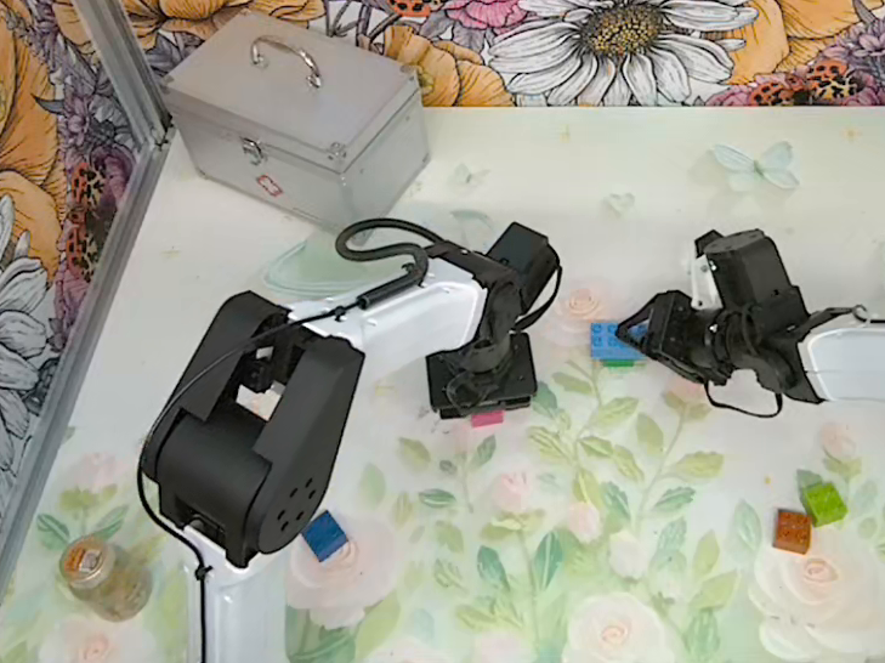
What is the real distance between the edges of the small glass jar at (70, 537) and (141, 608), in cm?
9.7
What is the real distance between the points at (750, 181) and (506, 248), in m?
0.47
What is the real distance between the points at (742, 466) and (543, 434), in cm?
20.4
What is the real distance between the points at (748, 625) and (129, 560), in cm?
57.2
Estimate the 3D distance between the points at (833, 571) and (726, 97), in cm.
63.7
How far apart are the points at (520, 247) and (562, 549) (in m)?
0.30
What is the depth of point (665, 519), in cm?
89.5
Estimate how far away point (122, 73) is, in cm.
118.1
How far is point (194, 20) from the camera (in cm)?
115.9
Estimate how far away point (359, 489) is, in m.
0.91
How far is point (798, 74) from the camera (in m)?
1.24
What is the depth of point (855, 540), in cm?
88.0
